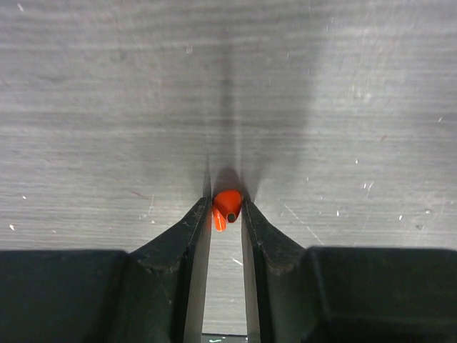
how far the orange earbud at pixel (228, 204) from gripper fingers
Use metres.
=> 0.009 meters
